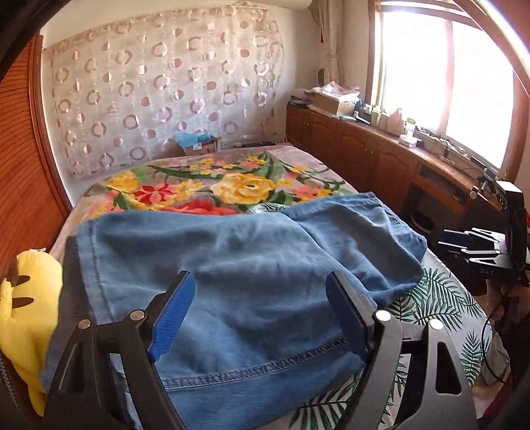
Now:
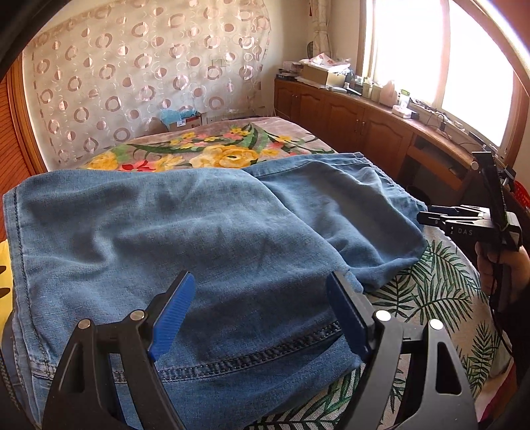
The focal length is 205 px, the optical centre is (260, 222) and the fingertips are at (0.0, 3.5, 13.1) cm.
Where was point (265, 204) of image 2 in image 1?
[305, 245]
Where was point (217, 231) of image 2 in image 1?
[276, 267]
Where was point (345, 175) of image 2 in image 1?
[362, 217]
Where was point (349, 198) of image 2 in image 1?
[365, 238]
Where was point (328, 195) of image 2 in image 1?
[348, 235]
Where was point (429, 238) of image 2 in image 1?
[427, 267]
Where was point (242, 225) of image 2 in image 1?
[293, 263]
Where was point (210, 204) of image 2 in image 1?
[267, 245]
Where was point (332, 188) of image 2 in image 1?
[352, 228]
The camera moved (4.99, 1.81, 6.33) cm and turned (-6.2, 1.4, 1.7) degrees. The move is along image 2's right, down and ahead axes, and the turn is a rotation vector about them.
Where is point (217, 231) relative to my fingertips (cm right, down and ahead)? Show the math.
Match in image 1: (276, 267)
Lens distortion: small
With the camera's turn undone = (276, 267) rotated by (6.2, -1.4, -1.7) degrees = (272, 244)
Parallax in x = 272 - 217 = 55 px
Pixels from centre = 272 - 260 = 12 px
Depth = (focal length * move right - pixels from centre * move ahead) / parallax = (205 * 4.99 - 12 * 6.33) / 55 = (1022.95 - 75.96) / 55 = 946.99 / 55 = 17.2 cm
Right of the camera = (x - centre x) * depth / focal length = (217 - 260) * 17.2 / 205 = -3.6 cm
Down from the camera = (y - centre y) * depth / focal length = (231 - 222) * 17.2 / 205 = 0.8 cm
From the fingertips = (right, down, depth) - fingertips = (-3.6, 0.8, 17.2) - (0.0, 3.5, 13.1) = (-3.6, -2.7, 4.1) cm
Between the fingers? no
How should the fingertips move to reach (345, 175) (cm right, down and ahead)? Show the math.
Match in image 1: (362, 217)
Lens distortion: too large to triangulate
Depth ≈ 27.5 cm
Right of the camera ≈ 12.5 cm
Down from the camera ≈ -6.9 cm
From the fingertips = (right, down, depth) - fingertips = (12.5, -6.9, 27.5) - (0.0, 3.5, 13.1) = (12.5, -10.4, 14.4) cm
Between the fingers? no
